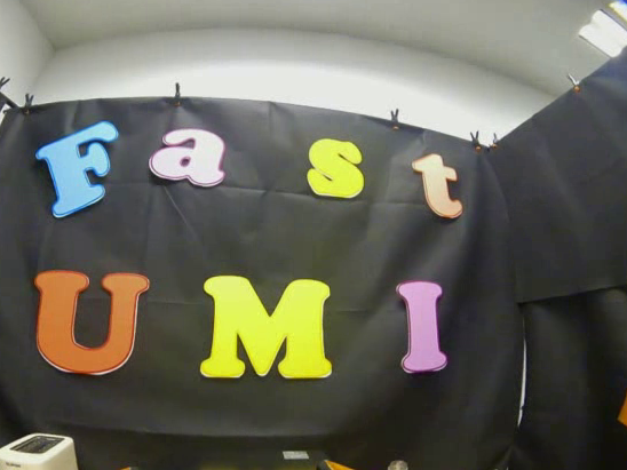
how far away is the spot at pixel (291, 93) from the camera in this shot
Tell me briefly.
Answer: The spot at pixel (291, 93) is at a depth of 125.0 cm.
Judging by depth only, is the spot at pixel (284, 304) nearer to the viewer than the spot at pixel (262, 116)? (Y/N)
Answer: Y.
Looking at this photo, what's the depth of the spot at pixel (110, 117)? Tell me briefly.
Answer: Relative to the camera, the spot at pixel (110, 117) sits at a depth of 97.8 cm.
